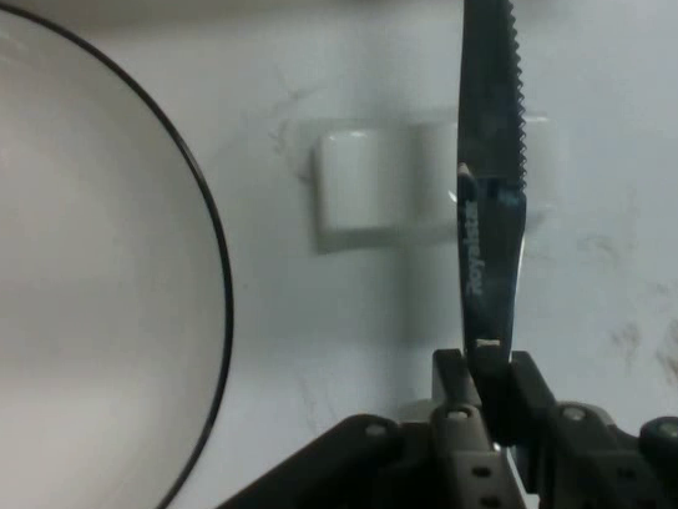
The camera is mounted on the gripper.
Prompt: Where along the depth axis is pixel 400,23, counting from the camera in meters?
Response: It's 0.24 metres away.

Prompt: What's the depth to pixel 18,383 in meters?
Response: Around 0.24 metres.

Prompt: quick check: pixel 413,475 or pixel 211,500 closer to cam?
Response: It's pixel 413,475.

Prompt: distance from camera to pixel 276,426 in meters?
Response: 0.24 metres or so.

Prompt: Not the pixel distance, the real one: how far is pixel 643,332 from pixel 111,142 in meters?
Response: About 0.18 metres apart.

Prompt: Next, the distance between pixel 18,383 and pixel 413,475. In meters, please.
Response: Roughly 0.15 metres in a straight line.

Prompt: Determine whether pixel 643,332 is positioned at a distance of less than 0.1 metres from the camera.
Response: no

